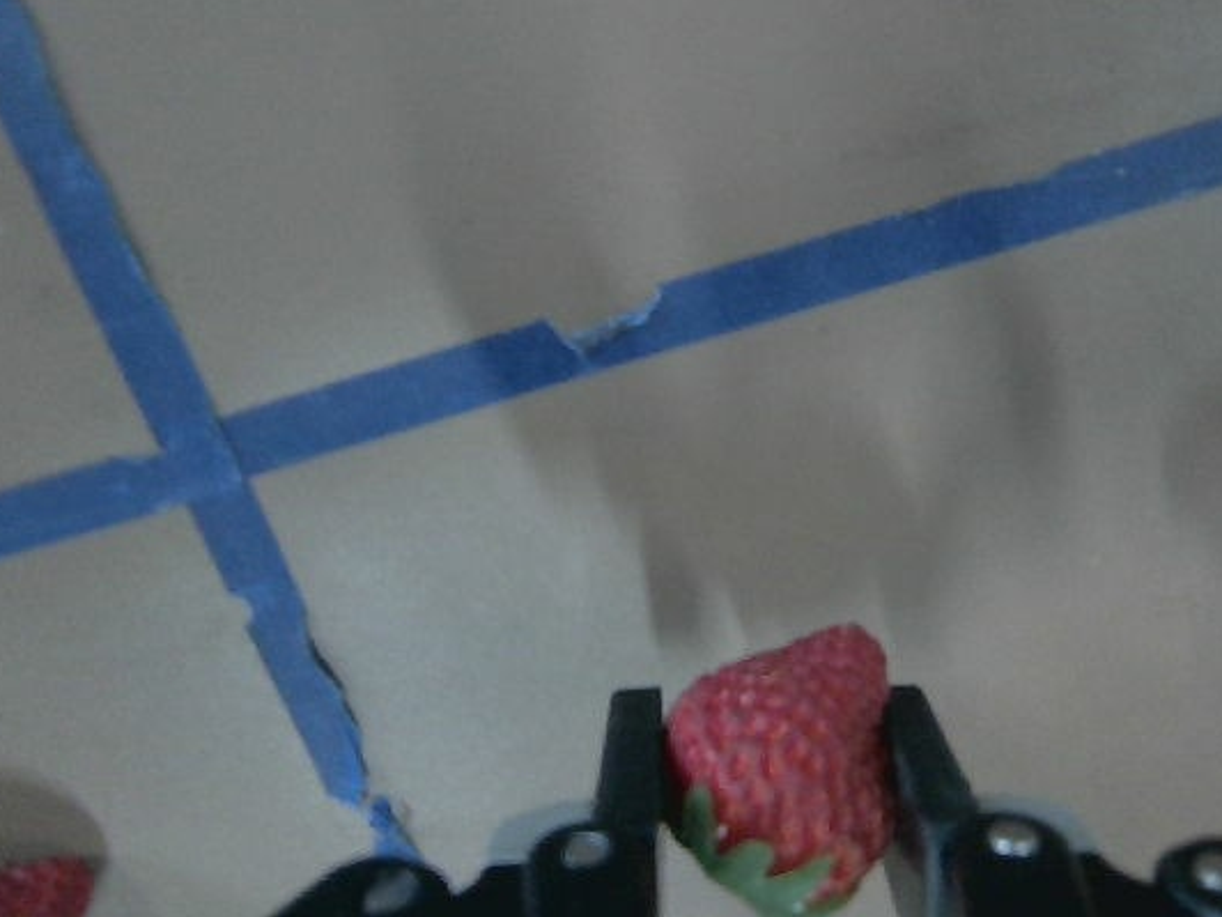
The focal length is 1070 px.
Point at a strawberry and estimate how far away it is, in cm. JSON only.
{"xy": [777, 745], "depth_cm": 12.6}
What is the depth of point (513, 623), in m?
0.166
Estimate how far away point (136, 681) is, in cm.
16.4
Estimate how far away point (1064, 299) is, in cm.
15.7
